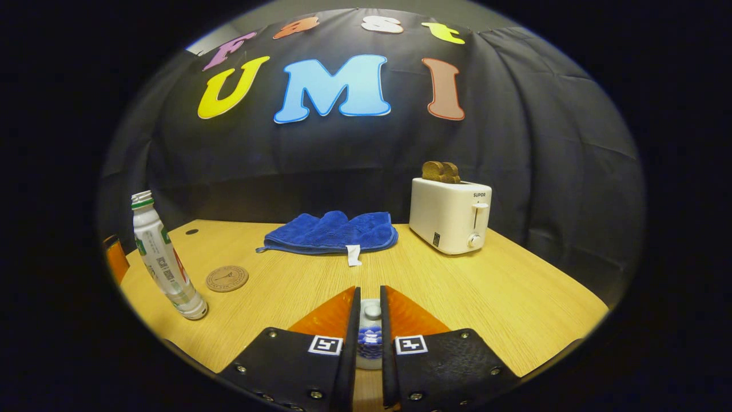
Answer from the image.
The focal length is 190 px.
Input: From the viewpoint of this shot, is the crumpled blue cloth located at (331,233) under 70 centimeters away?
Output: Yes
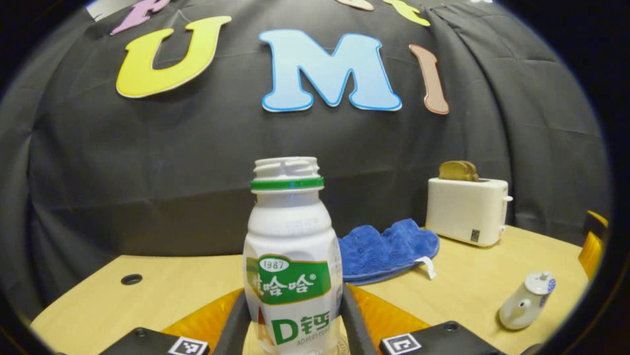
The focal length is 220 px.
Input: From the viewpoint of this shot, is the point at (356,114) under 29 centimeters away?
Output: No
